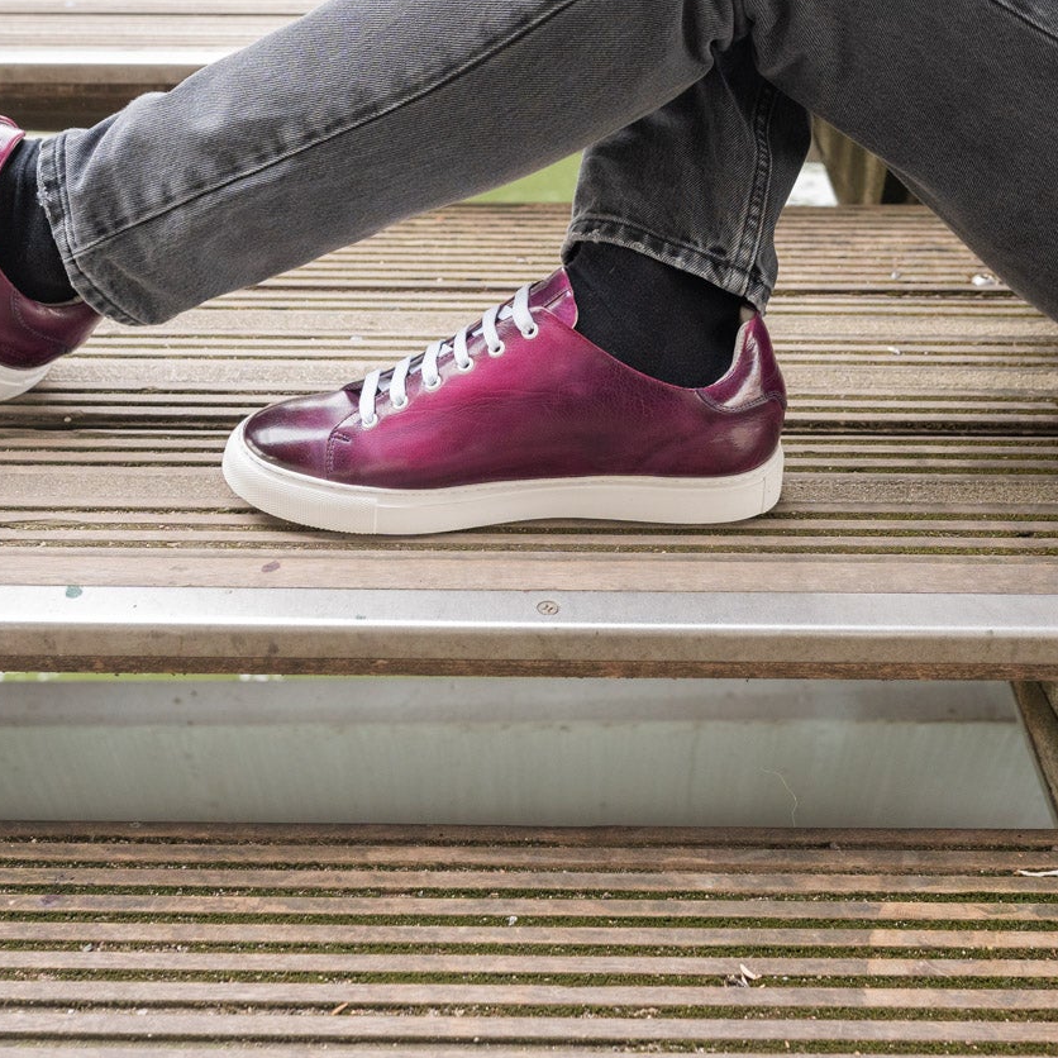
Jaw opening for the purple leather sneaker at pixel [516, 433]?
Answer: 4.7 inches
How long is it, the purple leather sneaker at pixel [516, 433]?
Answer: 12.1 inches
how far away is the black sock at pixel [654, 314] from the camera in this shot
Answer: 33.4 inches
